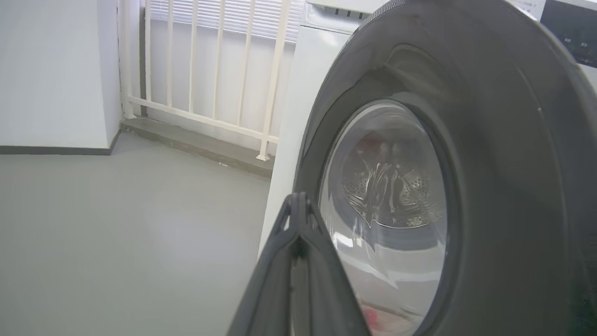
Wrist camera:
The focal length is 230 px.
(1) Find the distance between the surface at (x=191, y=15) and the surface at (x=114, y=315). Answer in m. Number only.
Solution: 1.45
(2) What's the depth to the surface at (x=267, y=37) in m? Number only.
Solution: 1.21
(3) How far is the surface at (x=114, y=315) from where the picture was taken in m? Number only.
Solution: 0.55
(4) If I'm looking through this camera, how far away is the surface at (x=268, y=159) in m? Number only.
Solution: 1.47
(5) Camera distance of the surface at (x=153, y=11) in m? Number only.
Solution: 1.25
(6) Which is further off, the surface at (x=168, y=98) or the surface at (x=306, y=108)?
Solution: surface at (x=168, y=98)
(7) Next, the distance between the surface at (x=306, y=108) and the surface at (x=168, y=98). Answer in m. Number only.
Solution: 1.36
(8) i need the depth for the surface at (x=191, y=15)
Answer in m. Number only.
Solution: 1.23
